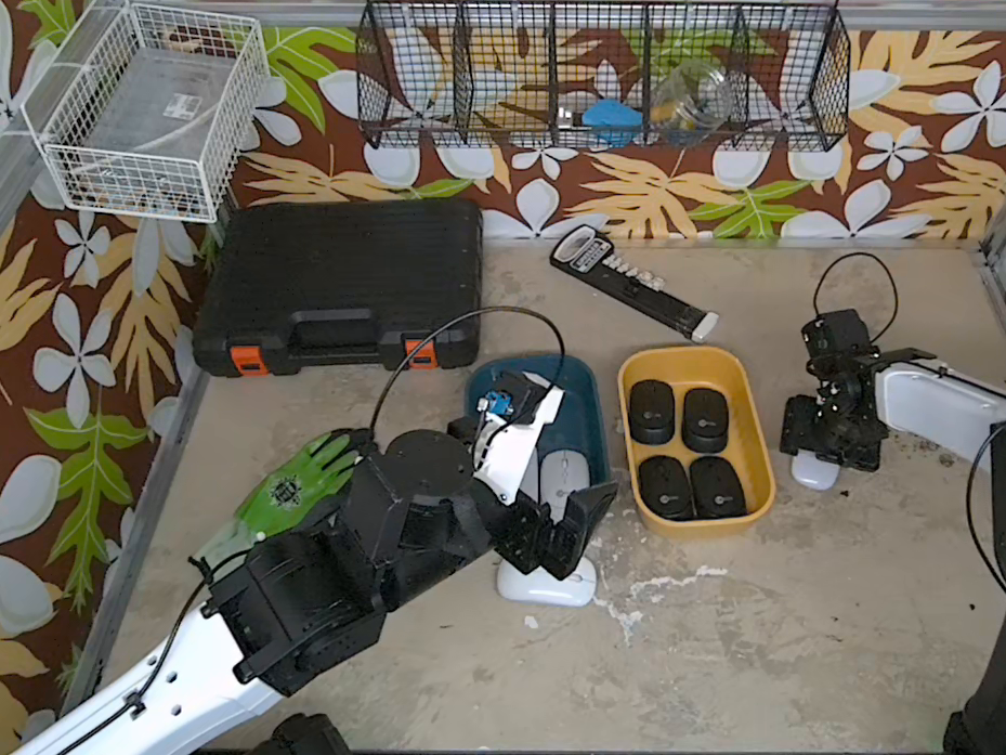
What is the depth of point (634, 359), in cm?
101.1
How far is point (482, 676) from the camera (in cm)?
83.6
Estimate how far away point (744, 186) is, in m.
1.186
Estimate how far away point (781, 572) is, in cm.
90.6
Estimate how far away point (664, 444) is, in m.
0.995
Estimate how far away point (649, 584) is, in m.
0.897
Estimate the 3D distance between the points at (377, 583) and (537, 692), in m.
0.418
